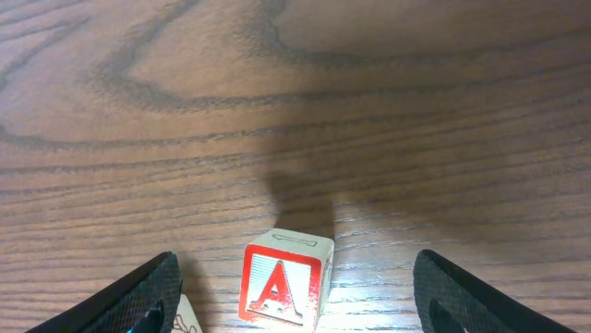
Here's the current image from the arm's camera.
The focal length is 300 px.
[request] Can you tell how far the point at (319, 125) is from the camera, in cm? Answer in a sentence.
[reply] The camera is separated from the point at (319, 125) by 13.7 cm.
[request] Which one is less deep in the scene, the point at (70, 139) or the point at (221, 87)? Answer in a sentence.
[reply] Looking at the point at (70, 139) and the point at (221, 87), what sits nearer the lens is the point at (221, 87).
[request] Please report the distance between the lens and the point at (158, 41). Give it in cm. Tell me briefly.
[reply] The point at (158, 41) is at a depth of 16.3 cm.
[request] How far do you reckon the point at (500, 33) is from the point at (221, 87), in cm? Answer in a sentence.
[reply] The 3D distance between the point at (500, 33) and the point at (221, 87) comes to 12.4 cm.
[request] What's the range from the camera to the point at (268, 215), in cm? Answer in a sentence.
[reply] From the viewpoint of this photo, the point at (268, 215) is 14.4 cm away.
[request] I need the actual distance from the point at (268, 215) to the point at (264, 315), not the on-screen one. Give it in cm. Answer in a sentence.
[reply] The Euclidean distance from the point at (268, 215) to the point at (264, 315) measures 4.9 cm.
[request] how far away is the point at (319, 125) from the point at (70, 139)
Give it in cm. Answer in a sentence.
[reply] The distance from the point at (70, 139) to the point at (319, 125) is 15.3 cm.
